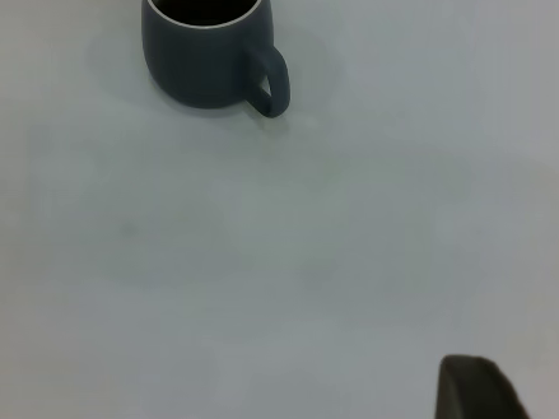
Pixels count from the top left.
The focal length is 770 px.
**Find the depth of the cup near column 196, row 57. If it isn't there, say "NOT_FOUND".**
50.9 cm.

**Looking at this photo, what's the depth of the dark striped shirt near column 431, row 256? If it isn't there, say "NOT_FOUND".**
NOT_FOUND

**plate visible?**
No.

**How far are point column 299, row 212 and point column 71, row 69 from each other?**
20.7 cm.

